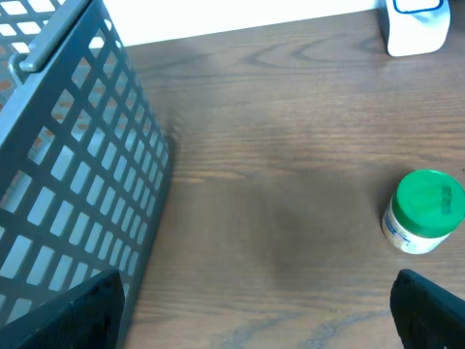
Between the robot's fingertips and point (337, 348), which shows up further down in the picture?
Point (337, 348) is further down in the picture.
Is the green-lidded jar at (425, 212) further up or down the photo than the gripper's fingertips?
In the photo, the green-lidded jar at (425, 212) appears further up.
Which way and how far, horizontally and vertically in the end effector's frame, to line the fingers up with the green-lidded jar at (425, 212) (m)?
To line the gripper up with the green-lidded jar at (425, 212) in its own frame, it should move 0.162 m to the right and 0.091 m down.
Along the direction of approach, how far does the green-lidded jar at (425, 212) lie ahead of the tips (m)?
Around 0.180 m to go.
